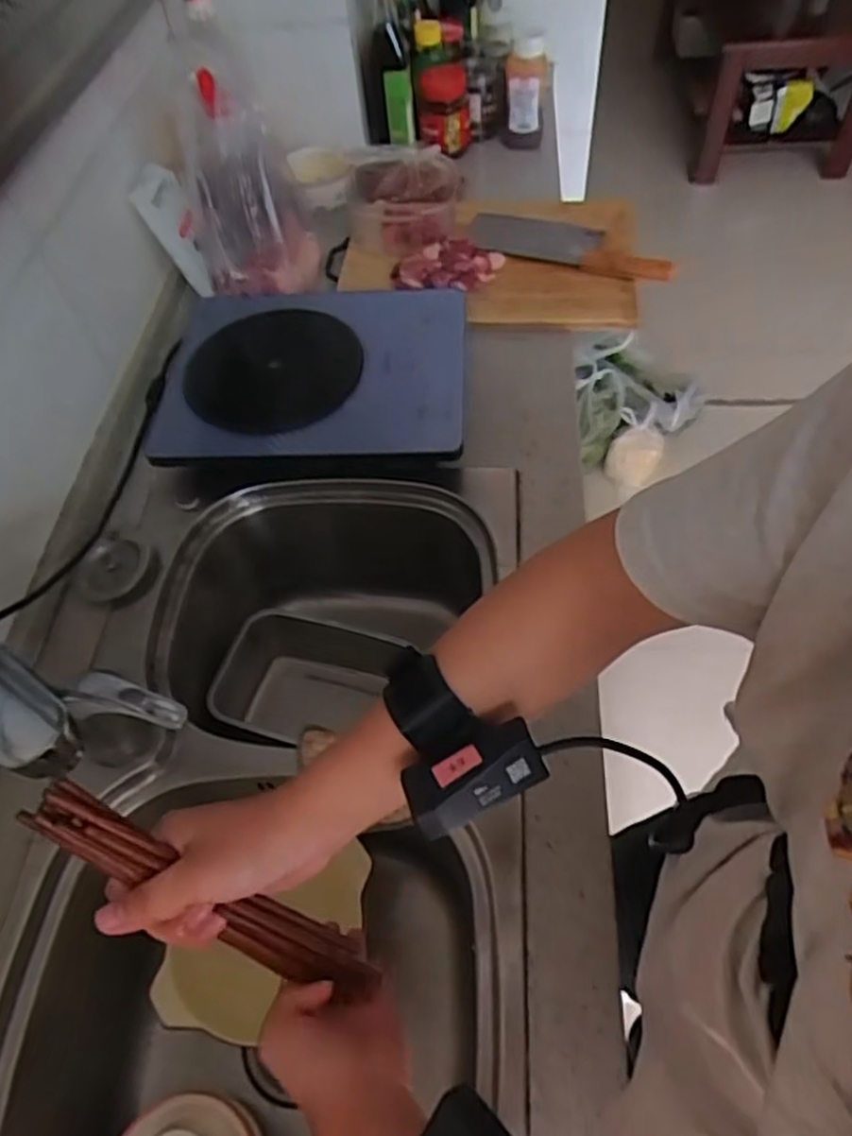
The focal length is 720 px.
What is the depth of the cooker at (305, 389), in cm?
85.1
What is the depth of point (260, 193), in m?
0.84
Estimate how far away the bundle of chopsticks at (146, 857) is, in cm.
40.1
